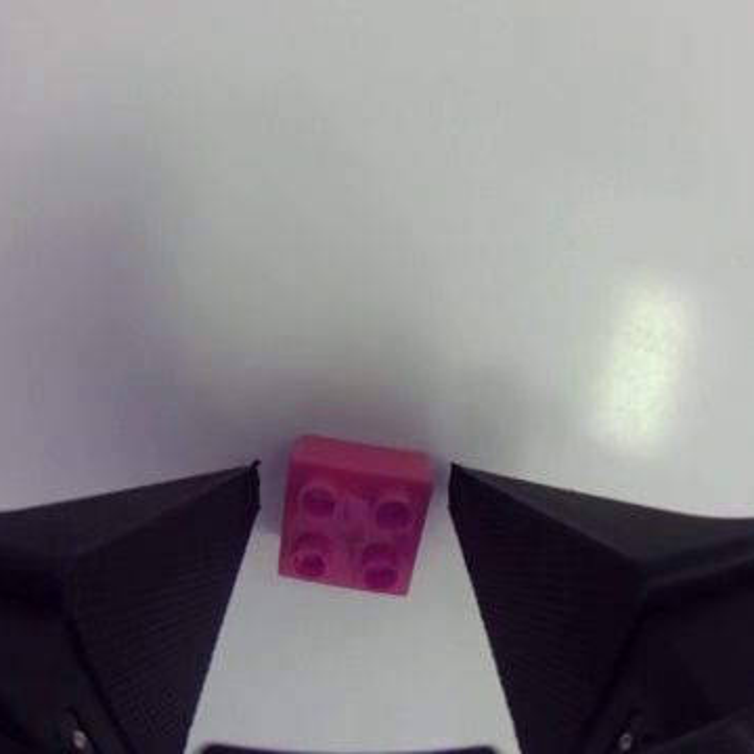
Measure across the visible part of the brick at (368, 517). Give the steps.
Actual size ≈ 3.0 cm
Edges: (284, 504), (423, 527)
Size in the image = √((423 - 284)² + (527 - 504)²) = 141 px
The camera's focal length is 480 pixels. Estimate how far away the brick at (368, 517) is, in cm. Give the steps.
Distance = focal length · actual size / size in the image = 480 · 3.0 / 141 = 10.2 cm
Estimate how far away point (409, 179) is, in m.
0.11
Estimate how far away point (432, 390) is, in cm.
11.5
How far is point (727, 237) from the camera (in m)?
0.10
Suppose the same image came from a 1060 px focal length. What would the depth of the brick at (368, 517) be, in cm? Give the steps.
Distance = focal length · actual size / size in the image = 1060 · 3.0 / 141 = 22.6 cm
